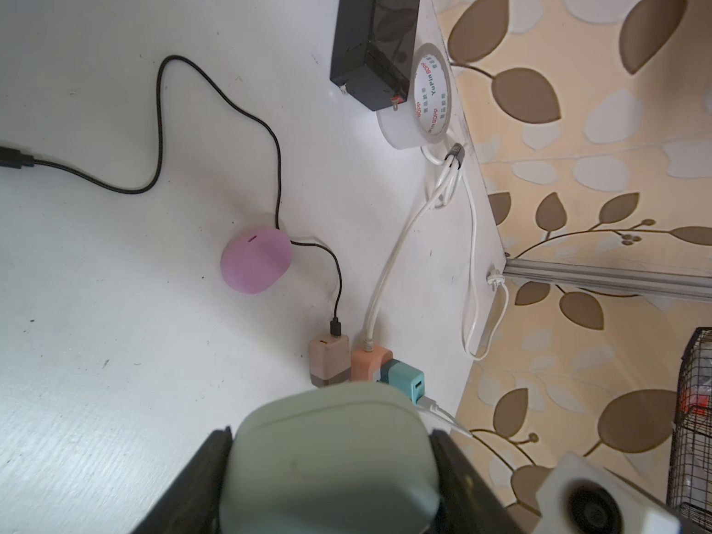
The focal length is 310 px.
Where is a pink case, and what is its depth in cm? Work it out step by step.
Position in the image: (257, 260)
Edge pixels: (225, 282), (286, 234)
Size in the image = √((286 - 225)² + (282 - 234)²) = 78 px
Real size ≈ 5.9 cm
Distance from the camera = focal length × real size / size in the image = 310 × 5.9 / 78 = 23.4 cm
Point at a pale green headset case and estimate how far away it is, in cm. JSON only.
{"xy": [331, 470], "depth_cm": 7.0}
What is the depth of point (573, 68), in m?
0.418
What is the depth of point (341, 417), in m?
0.077
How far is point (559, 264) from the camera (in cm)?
73.2
